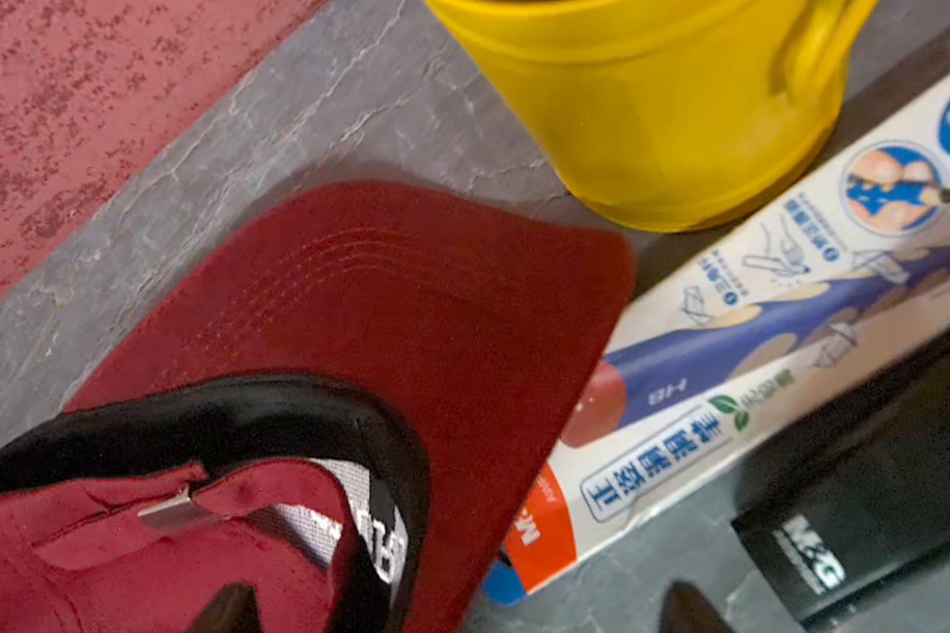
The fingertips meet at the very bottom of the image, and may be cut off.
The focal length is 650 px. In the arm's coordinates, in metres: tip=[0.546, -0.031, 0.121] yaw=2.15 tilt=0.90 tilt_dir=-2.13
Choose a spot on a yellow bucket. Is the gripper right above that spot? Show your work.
Yellow bucket: at (669, 81)
Where the gripper would land: (632, 567)
Error right in the picture ≈ 0.035 m
Error up in the picture ≈ 0.086 m
Picture right, in the arm's axes = (cos(yaw), sin(yaw)) = (cos(2.15), sin(2.15)) = (-0.547, 0.837)
Picture up, in the arm's axes = (-sin(yaw), cos(yaw)) = (-0.837, -0.547)
Move = error right * picture right + error up * picture up = 0.035 * (-0.547, 0.837) + 0.086 * (-0.837, -0.547) = (-0.091, -0.018) m
Target = tip + move = (0.546, -0.031) + (-0.091, -0.018) = (0.455, -0.049) m
Length of the move = sqrt((-0.091)^2 + (-0.018)^2) = 0.093 m
Lined up (within 0.02 m)? 0.093 >= 0.02, so no
